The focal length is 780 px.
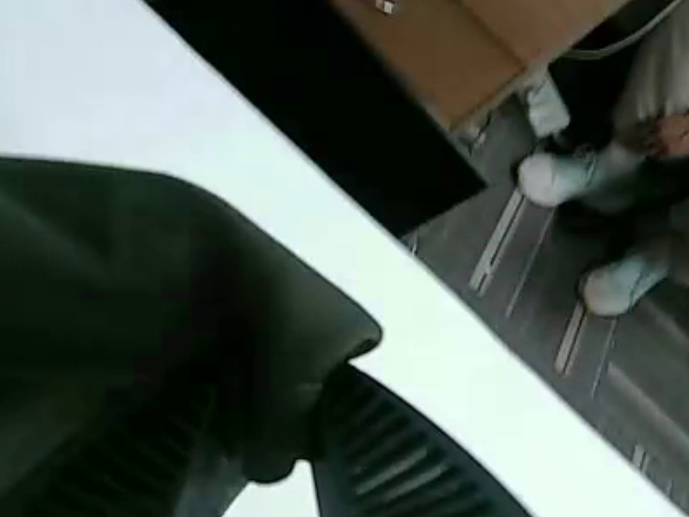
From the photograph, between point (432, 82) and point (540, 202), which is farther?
point (540, 202)

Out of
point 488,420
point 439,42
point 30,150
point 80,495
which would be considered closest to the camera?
point 80,495

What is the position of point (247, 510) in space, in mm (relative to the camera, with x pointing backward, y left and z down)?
(-347, 43, 111)

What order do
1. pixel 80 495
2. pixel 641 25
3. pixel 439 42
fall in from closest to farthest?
pixel 80 495
pixel 439 42
pixel 641 25

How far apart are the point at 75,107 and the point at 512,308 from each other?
117.9 centimetres

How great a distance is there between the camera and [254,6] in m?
1.08

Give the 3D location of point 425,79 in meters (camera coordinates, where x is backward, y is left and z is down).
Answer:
(-1.189, -0.122, -0.272)

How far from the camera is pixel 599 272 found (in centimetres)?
156.9

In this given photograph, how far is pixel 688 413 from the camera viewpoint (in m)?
1.61

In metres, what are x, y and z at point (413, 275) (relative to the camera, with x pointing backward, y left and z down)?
(-0.447, -0.039, 0.010)

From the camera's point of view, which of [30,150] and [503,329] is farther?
[503,329]

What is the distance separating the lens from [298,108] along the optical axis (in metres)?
1.14

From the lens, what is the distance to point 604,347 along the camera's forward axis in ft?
5.09

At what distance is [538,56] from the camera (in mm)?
1084

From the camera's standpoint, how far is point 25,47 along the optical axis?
376 millimetres

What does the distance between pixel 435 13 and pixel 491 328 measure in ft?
1.88

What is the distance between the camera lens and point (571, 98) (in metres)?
1.61

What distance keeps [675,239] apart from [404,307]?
1215 millimetres

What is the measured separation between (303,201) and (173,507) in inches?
13.35

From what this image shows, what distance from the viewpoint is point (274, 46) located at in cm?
110.2

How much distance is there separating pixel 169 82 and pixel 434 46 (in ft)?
2.63

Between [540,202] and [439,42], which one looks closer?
[439,42]

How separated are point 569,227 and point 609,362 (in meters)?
0.28
